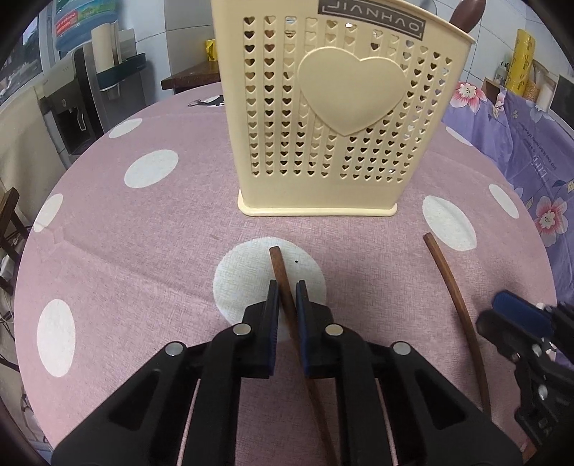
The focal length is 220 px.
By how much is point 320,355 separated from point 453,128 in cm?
63.1

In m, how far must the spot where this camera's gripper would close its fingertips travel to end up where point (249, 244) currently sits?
0.04

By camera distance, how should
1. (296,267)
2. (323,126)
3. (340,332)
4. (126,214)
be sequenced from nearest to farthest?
(340,332) < (323,126) < (296,267) < (126,214)

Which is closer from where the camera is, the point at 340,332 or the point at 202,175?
the point at 340,332

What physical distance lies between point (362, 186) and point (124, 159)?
0.916 ft

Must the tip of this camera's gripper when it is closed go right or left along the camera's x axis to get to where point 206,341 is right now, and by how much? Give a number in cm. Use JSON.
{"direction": "left", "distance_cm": 4.5}

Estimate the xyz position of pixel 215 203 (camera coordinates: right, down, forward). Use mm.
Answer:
(-58, -23, 171)

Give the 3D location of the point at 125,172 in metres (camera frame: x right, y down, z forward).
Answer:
(-0.187, -0.069, 0.199)

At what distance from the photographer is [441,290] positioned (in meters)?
0.13

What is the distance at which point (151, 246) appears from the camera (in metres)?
0.14

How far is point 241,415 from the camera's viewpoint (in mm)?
83

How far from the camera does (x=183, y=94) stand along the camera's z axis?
0.37 metres

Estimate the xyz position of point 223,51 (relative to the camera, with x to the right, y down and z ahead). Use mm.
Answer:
(-29, -82, 72)

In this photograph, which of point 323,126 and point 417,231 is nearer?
point 323,126

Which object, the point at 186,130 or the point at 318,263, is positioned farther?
the point at 186,130

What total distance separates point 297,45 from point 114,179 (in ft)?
0.78

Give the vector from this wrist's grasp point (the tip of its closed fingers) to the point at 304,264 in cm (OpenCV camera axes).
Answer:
(1.2, -1.4, 1.1)

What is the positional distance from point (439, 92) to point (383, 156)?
58mm

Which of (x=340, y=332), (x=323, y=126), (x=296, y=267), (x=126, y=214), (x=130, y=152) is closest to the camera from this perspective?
(x=340, y=332)

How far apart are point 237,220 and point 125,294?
10.1 centimetres

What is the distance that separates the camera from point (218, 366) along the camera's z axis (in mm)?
59

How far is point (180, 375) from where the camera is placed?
0.06 m

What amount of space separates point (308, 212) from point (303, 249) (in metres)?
0.03

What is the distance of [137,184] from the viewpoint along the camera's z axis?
18.6cm

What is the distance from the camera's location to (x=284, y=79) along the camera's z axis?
8.5 centimetres

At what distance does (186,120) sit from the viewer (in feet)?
0.90

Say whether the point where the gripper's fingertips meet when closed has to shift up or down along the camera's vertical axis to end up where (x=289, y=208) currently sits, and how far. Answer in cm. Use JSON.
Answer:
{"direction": "up", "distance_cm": 5.2}
